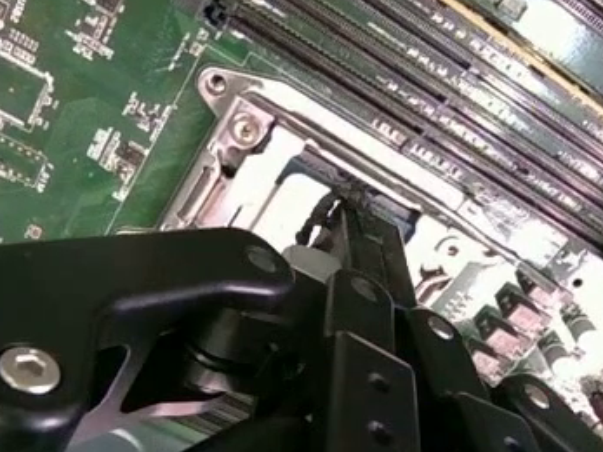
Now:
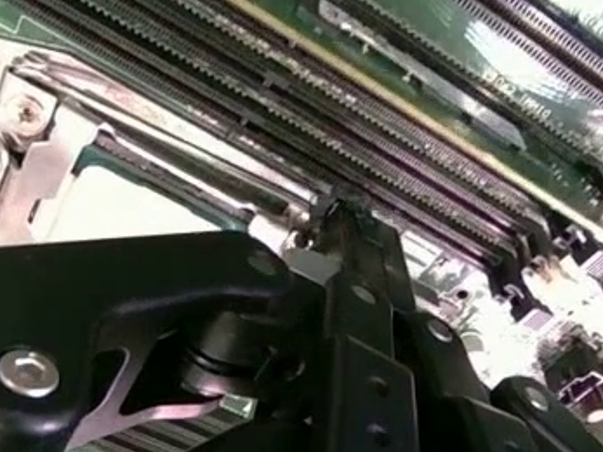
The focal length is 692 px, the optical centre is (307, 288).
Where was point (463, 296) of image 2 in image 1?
[578, 284]
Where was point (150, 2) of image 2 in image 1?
[359, 37]
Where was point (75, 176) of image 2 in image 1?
[278, 185]
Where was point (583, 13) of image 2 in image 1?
out of view
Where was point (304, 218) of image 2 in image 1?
[458, 216]
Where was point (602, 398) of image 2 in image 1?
out of view
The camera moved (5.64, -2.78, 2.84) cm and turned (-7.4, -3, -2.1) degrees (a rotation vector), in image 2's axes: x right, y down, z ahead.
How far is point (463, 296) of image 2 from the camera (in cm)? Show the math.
Match in image 1: (578, 284)
Lens distortion: small
Corrected for the turn = (578, 284) rotated by (7.4, 3, 2.1) degrees = (625, 204)
Shift in x = 625 - 463 = 162 px
Pixels from centre = 625 - 307 = 318 px
Depth = (focal length * move right - pixels from centre * move ahead) / shift = (692 * 5.64 - 318 * 2.84) / 162 = (3902.88 - 903.12) / 162 = 2999.76 / 162 = 18.5 cm
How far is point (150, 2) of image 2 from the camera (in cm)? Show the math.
Match in image 1: (359, 37)
Lens distortion: small
Corrected for the turn = (359, 37) rotated by (7.4, 3, 2.1) degrees = (411, -69)
Shift in x = 411 - 150 = 261 px
Pixels from centre = 411 - 307 = 104 px
Depth = (focal length * move right - pixels from centre * move ahead) / shift = (692 * 5.64 - 104 * 2.84) / 261 = (3902.88 - 295.36) / 261 = 3607.52 / 261 = 13.8 cm
